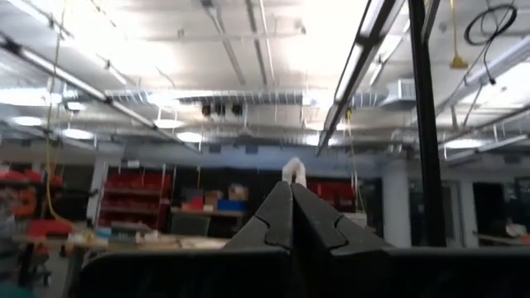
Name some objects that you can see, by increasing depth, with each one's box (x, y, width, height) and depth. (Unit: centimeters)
black metal post: [408, 0, 38, 247], 73.0 cm
yellow hanging plug: [450, 0, 19, 70], 170.2 cm
black cable coil: [464, 0, 54, 84], 231.3 cm
blue bin: [95, 228, 17, 11], 239.5 cm
red storage shelf: [307, 181, 48, 31], 382.4 cm
blue bin: [217, 199, 30, 13], 447.1 cm
cardboard box: [205, 190, 19, 19], 458.4 cm
red storage shelf: [98, 172, 74, 56], 461.1 cm
cardboard box: [229, 184, 19, 17], 466.6 cm

